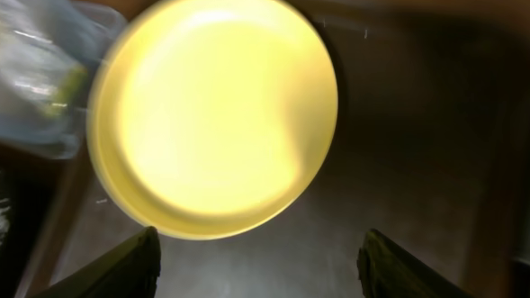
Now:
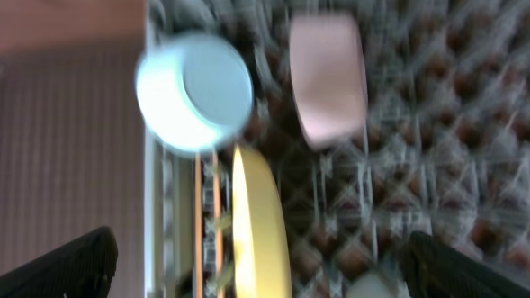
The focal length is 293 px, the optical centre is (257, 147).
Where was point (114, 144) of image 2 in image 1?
[352, 203]
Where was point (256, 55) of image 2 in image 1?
out of view
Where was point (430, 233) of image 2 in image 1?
on the gripper
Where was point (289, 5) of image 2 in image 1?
out of view
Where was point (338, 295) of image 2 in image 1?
out of view
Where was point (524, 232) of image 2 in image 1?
out of view
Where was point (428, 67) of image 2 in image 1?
out of view
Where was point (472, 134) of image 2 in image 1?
out of view
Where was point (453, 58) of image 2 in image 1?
out of view
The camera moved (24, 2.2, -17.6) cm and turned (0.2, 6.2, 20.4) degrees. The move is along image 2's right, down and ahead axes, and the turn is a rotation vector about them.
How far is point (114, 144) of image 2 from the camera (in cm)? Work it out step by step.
Same point in image 1: (352, 203)
Lens distortion: small
Corrected for the turn = (352, 203) rotated by (-0.2, -6.2, -20.4) degrees = (332, 172)
Shift in x = 332 − 114 = 218 px
Pixels from centre = 332 − 257 = 75 px
Depth = (focal length × move right − pixels from centre × move ahead) ÷ shift = (293 × 24 − 75 × (-17.6)) ÷ 218 = (7032 − (-1320)) ÷ 218 = 8352 ÷ 218 = 38.3 cm
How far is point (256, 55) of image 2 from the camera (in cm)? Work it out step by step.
Same point in image 1: out of view, so can't triangulate
Depth ≈ 36.1 cm
